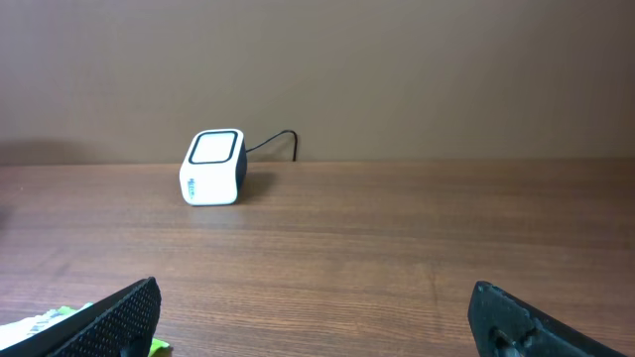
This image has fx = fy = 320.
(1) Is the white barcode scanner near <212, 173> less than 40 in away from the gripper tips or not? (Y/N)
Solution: Y.
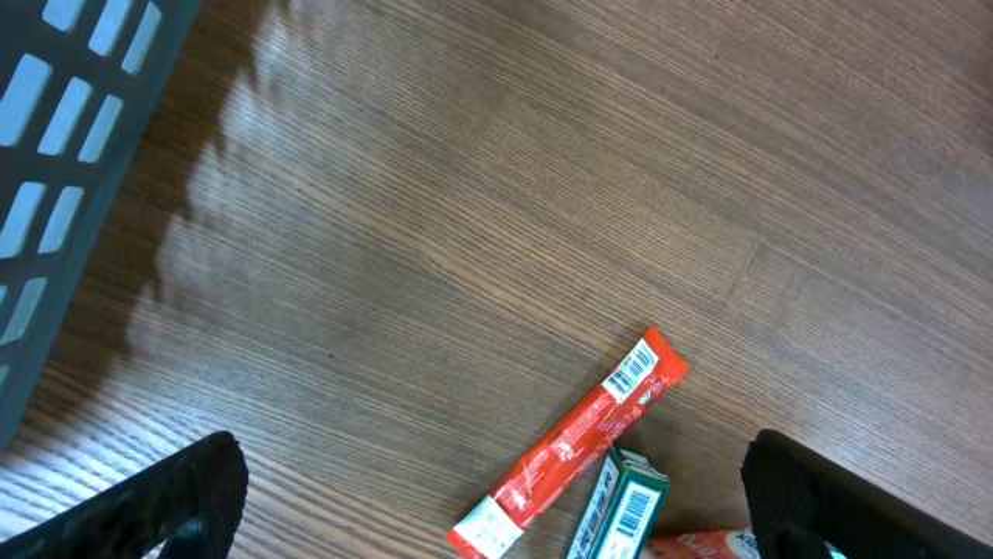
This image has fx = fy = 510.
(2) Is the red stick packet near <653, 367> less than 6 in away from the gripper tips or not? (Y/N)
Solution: N.
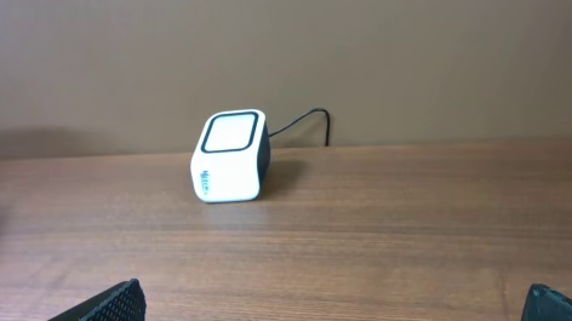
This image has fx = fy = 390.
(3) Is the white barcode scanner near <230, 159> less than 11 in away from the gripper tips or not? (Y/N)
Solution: N.
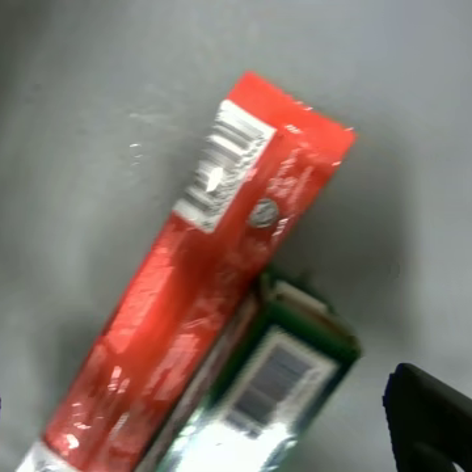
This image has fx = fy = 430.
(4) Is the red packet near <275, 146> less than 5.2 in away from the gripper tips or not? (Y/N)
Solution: Y.
